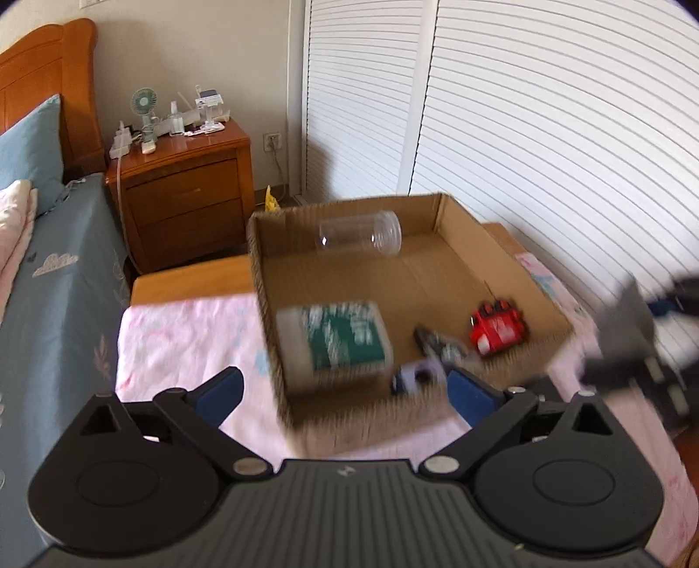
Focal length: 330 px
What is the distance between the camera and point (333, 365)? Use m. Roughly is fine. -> 0.23
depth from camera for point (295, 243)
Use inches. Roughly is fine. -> 15
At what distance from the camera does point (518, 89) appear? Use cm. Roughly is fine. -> 43
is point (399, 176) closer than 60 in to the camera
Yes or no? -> yes
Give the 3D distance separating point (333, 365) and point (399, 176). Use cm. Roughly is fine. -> 70
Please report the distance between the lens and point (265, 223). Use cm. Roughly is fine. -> 34
